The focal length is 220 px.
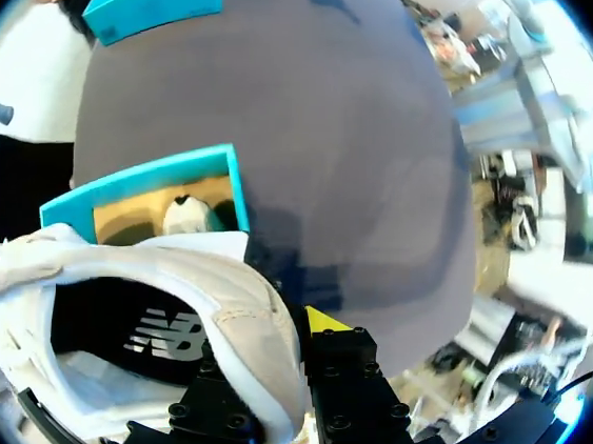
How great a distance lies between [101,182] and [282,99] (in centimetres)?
32.6

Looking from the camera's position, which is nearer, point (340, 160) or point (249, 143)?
point (249, 143)

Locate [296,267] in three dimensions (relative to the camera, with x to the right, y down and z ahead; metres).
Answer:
(0.000, 0.080, 0.385)

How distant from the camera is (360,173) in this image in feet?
1.34

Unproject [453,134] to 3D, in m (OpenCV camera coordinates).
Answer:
(0.451, -0.251, 0.485)

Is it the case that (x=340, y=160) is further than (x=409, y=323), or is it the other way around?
(x=409, y=323)

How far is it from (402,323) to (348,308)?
179 mm

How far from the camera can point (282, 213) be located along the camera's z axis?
0.38 m

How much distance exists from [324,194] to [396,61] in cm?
43.3

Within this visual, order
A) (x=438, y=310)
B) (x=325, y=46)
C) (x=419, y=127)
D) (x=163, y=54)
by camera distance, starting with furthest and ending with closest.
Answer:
1. (x=438, y=310)
2. (x=419, y=127)
3. (x=325, y=46)
4. (x=163, y=54)

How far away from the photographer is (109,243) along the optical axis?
11.40 inches

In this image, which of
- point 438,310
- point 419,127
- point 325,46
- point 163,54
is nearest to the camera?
point 163,54

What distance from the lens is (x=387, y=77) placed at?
423mm

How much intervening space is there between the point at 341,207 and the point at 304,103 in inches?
8.19

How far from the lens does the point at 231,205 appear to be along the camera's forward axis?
1.137 feet

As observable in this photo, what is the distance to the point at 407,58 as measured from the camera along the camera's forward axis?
441mm

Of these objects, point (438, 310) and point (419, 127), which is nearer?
point (419, 127)

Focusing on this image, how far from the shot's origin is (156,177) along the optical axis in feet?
0.77

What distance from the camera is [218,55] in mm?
328

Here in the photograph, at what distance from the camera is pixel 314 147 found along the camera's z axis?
38.4 cm

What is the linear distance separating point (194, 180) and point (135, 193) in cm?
10.2

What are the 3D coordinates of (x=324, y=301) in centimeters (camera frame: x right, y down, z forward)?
(5.4, 15.1, 40.2)

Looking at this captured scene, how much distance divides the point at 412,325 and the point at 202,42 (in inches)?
32.13
